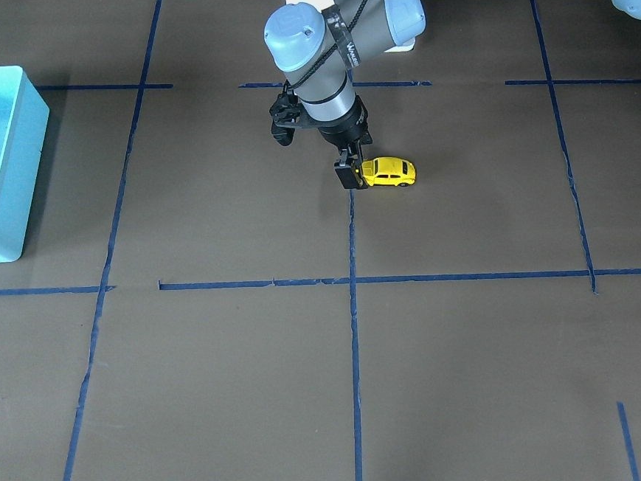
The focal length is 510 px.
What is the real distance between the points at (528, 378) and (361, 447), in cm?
27.3
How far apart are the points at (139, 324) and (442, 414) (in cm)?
48.4
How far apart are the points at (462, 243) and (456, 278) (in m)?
0.063
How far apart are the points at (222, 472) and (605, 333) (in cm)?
61.3
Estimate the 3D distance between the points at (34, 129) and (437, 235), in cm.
71.5
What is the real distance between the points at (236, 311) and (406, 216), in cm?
32.1
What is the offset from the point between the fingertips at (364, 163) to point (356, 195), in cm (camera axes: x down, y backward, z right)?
5.7, -0.2, -1.4
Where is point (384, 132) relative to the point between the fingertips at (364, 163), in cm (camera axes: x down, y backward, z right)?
-6.5, -6.2, 3.4
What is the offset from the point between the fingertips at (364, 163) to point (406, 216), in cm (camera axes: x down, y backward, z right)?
9.3, 0.8, 7.3
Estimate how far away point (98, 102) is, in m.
0.958
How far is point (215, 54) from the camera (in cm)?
101.2
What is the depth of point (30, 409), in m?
0.734
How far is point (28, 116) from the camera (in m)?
0.863
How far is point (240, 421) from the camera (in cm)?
74.2
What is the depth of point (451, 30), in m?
1.062
